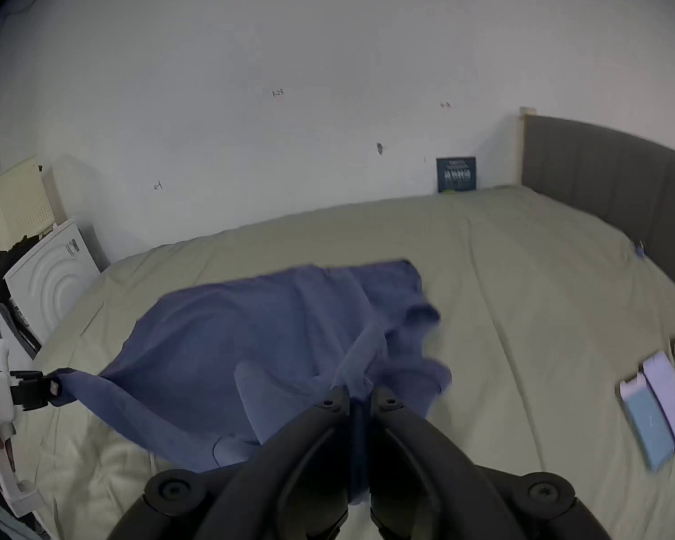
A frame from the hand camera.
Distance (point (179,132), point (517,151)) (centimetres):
141.3
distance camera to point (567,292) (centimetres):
32.0
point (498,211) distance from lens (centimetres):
62.5
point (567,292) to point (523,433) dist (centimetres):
27.9
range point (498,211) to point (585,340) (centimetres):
48.3
